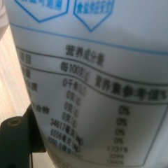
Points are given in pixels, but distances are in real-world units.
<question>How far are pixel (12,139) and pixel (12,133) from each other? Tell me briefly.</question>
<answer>Around 0.4 centimeters, point to point.</answer>
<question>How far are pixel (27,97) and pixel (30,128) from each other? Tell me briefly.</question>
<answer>Around 11.0 centimeters, point to point.</answer>
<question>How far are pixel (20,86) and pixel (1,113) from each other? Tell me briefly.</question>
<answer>Around 4.3 centimeters, point to point.</answer>
